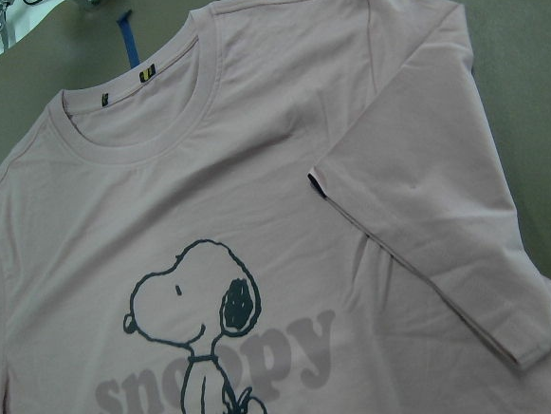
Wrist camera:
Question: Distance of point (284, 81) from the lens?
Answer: 13.0 inches

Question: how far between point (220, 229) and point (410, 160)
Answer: 5.8 inches

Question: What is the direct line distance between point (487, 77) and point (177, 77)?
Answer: 9.4 inches

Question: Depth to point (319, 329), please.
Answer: 11.5 inches

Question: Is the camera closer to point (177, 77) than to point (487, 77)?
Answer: no

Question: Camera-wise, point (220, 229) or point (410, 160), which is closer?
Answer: point (410, 160)

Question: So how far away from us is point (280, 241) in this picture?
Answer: 12.3 inches

